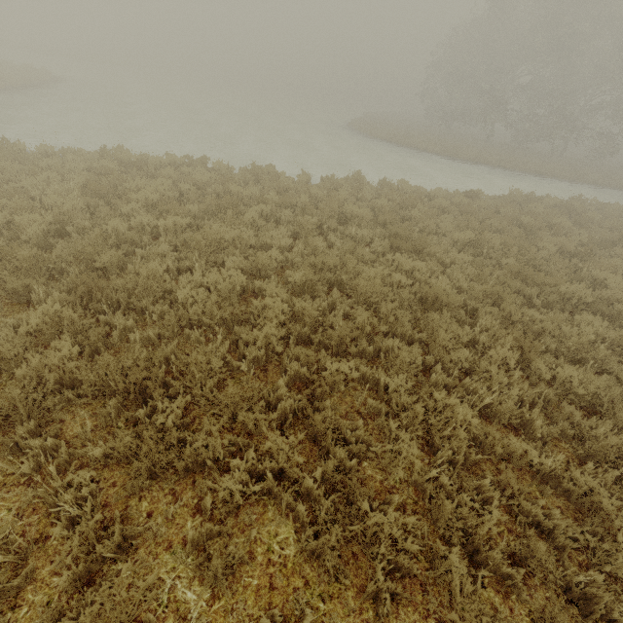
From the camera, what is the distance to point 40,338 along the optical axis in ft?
13.6

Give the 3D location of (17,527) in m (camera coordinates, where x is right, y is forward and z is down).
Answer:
(-2.65, 2.81, 1.94)

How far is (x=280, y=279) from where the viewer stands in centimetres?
675

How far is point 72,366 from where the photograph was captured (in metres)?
3.56

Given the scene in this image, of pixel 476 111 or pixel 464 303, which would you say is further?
pixel 476 111

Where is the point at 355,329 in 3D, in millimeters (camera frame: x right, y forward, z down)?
(765, 5383, 311)

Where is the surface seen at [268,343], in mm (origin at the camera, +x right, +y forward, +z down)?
(-665, 4781, 486)

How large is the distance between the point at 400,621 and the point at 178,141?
20388 millimetres

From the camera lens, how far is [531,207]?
43.9 ft

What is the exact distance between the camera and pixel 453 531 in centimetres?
306

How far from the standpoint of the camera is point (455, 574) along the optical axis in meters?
2.70

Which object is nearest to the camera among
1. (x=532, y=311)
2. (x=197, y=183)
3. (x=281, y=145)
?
(x=532, y=311)

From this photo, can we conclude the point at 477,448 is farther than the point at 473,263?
No

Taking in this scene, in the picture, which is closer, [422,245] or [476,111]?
[422,245]

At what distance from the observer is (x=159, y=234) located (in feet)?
24.0

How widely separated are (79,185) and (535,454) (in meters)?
10.6

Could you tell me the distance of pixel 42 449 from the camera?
3.20 metres

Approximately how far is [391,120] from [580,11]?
18.3 meters

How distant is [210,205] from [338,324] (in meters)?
5.28

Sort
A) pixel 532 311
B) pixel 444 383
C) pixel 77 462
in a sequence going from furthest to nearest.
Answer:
1. pixel 532 311
2. pixel 444 383
3. pixel 77 462
